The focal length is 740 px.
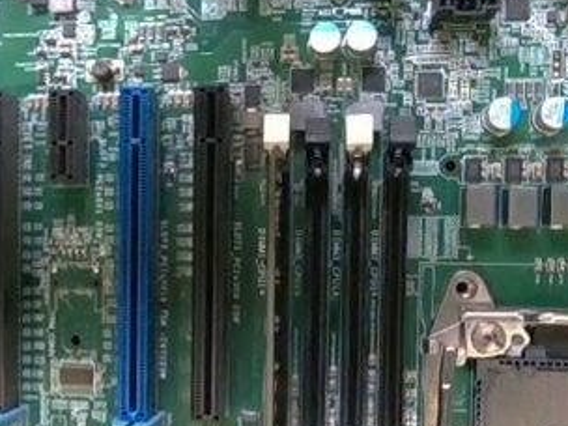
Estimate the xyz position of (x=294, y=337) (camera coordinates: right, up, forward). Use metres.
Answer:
(0.003, -0.034, 0.201)

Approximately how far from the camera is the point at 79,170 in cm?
20.1

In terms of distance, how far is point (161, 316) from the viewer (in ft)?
0.67

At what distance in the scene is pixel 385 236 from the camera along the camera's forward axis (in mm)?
200

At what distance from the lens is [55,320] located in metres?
0.20

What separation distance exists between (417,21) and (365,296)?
0.245ft

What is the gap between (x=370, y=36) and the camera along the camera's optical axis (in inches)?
7.77

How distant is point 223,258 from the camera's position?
19.8cm

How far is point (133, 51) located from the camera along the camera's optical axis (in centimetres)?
20.8

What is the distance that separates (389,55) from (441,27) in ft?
0.05

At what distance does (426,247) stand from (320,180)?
0.03 metres

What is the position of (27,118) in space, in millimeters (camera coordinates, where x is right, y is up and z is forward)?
(-74, 27, 209)

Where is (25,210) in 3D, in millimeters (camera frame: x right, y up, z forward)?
(-75, 1, 208)

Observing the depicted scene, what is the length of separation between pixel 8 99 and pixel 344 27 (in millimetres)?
95

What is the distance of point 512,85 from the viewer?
0.20 m

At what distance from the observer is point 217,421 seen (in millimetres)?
201

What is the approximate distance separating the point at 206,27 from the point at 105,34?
0.03 metres

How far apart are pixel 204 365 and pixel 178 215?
0.139 feet
